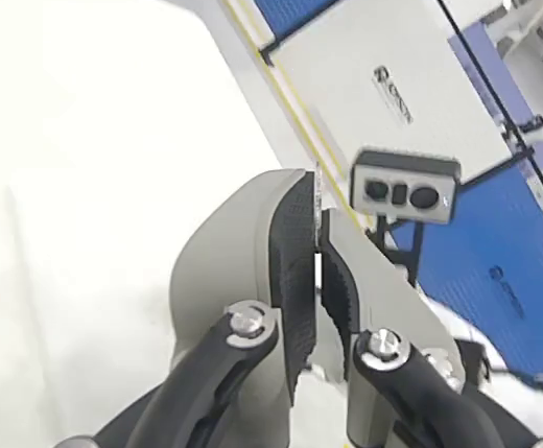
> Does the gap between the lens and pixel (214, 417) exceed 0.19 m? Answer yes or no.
No.
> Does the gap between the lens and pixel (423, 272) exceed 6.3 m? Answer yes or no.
No.
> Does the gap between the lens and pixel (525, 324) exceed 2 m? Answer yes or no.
Yes.
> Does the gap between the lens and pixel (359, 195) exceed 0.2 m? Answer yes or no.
Yes.
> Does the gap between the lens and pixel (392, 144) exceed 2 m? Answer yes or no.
Yes.
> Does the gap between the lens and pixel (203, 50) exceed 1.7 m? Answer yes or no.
No.
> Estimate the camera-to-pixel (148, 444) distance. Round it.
About 0.07 m.
